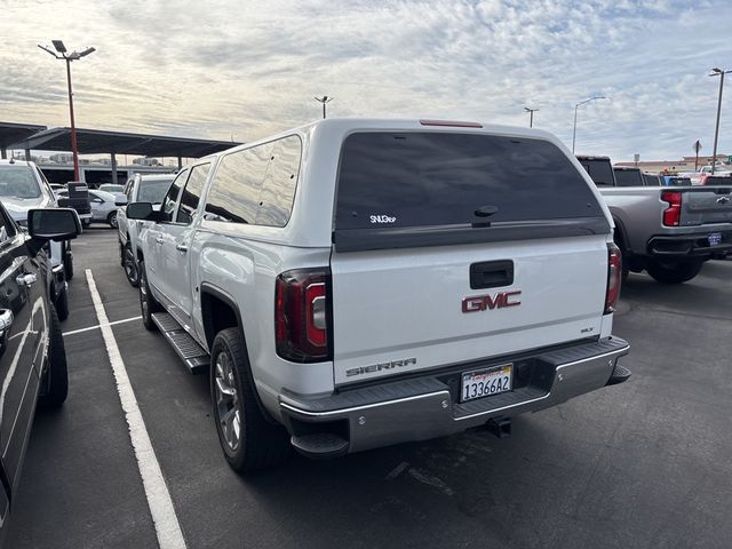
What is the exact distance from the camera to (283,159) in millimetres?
3008

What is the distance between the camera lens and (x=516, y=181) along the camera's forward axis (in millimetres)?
3193

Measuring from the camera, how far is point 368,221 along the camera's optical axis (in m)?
2.64

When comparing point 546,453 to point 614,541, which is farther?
point 546,453

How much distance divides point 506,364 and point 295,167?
1.53m

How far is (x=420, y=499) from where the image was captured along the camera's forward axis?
3.06 meters

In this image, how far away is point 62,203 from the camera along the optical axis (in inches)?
574

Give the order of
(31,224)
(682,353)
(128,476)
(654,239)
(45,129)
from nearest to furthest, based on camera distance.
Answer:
(128,476) → (31,224) → (682,353) → (654,239) → (45,129)

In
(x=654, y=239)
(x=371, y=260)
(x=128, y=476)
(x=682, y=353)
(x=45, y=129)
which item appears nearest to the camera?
(x=371, y=260)

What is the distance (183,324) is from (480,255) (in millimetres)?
2817

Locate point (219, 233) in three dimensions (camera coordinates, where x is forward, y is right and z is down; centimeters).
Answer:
(353, -93, -26)

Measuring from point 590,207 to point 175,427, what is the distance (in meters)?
3.17

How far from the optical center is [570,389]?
10.2 feet

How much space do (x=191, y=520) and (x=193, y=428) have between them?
1.14 meters

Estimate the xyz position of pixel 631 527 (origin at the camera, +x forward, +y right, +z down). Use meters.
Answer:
(2.81, 1.34, 1.28)

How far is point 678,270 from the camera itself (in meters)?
8.86

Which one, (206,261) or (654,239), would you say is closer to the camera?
(206,261)

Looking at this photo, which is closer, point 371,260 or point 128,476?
point 371,260

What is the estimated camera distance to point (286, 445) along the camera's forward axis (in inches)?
126

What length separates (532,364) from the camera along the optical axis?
3127 millimetres

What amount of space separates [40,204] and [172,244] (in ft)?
14.7

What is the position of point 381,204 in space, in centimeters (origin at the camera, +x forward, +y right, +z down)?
(273, 8, -34)

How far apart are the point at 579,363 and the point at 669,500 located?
88 cm
